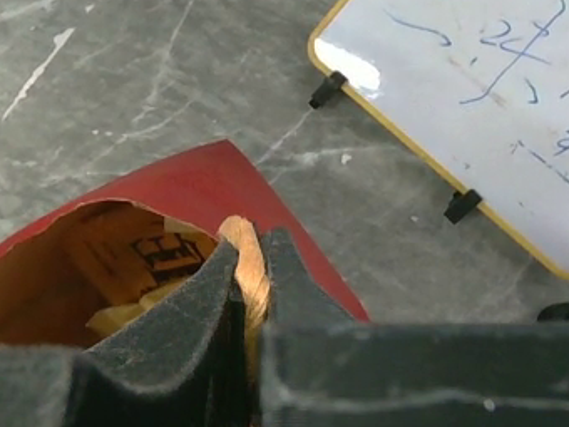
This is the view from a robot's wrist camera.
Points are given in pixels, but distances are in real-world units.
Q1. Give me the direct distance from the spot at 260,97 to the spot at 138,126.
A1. ~0.106 meters.

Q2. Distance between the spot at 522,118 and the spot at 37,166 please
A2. ~0.388 meters.

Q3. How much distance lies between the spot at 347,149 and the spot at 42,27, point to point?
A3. ~0.281 meters.

